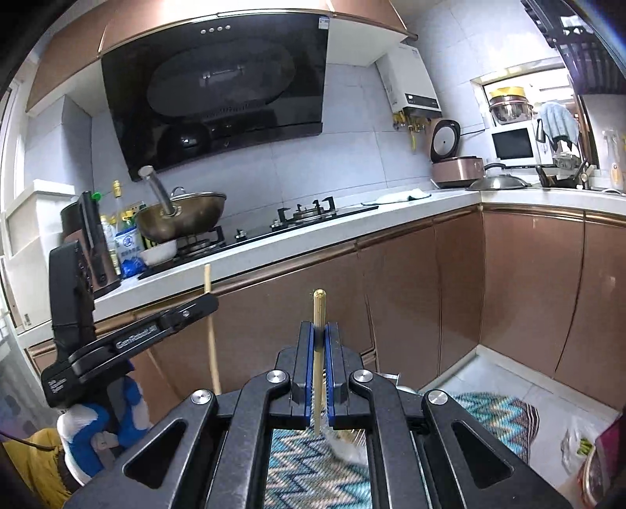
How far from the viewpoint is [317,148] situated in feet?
3.519

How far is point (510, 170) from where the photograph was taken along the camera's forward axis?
36.83 inches

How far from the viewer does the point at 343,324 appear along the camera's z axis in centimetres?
61.9

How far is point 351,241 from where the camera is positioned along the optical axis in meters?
0.581

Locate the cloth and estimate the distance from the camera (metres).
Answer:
(497, 414), 0.282 metres

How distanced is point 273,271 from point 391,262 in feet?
1.049

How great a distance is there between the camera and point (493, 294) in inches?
32.28

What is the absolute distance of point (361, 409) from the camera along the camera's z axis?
0.068m

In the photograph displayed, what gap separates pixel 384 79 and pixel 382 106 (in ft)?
0.623

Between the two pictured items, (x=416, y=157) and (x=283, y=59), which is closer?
(x=283, y=59)

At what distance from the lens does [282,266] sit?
1.737ft

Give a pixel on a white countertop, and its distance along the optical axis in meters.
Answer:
(274, 243), 0.508 meters

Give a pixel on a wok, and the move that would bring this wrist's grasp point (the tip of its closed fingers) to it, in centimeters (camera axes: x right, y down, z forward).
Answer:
[180,215], offset (-37.2, -17.3, 43.5)

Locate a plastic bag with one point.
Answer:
(579, 438)

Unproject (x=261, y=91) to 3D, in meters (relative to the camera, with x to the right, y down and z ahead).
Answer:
(-0.213, -0.654, 0.711)

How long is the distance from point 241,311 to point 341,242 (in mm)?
281

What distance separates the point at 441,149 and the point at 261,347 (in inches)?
55.25

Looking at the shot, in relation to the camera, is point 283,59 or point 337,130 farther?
point 337,130

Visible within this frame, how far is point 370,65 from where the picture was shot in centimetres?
106.4

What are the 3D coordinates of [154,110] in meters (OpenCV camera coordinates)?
(-0.527, -0.502, 0.517)
